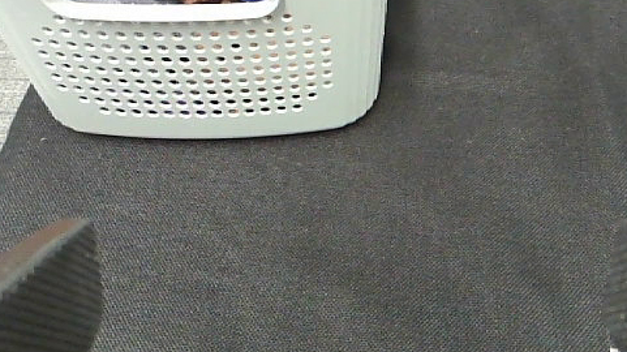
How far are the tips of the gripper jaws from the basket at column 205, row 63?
around 27.0 centimeters

